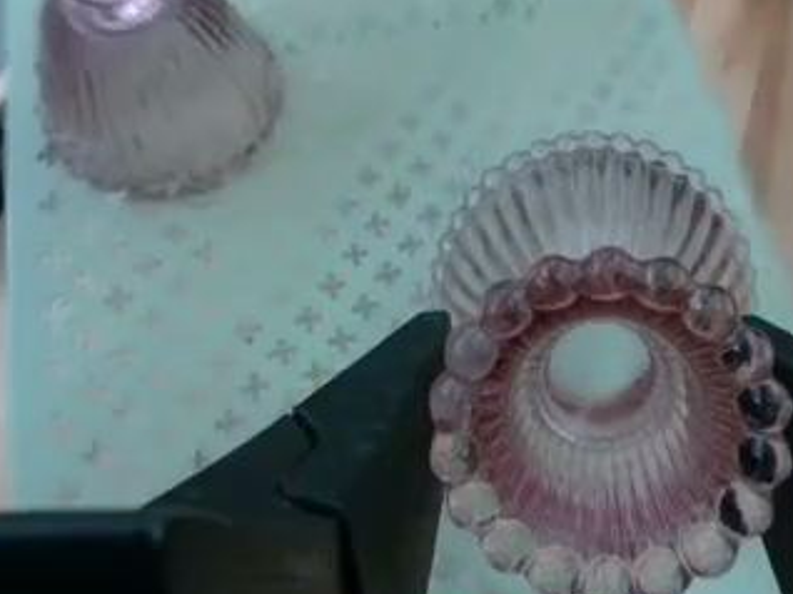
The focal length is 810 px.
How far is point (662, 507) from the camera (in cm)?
8.5
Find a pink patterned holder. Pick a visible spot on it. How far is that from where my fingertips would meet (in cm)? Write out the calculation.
Where the fingertips would meet: at (593, 348), depth ≈ 11.0 cm
Pink patterned holder: at (607, 400), depth ≈ 9.6 cm
Ahead = object depth − fingertip depth = 9.6 − 11.0 = -1.4 cm
Right of the fingertips ≈ 0.0 cm
Down from the fingertips ≈ 0.4 cm
Total distance = √(ahead² + right² + down²) = √((-1.4)² + 0.0² + 0.4²) = 1.5 cm
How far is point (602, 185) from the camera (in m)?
0.095
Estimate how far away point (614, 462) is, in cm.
9.0
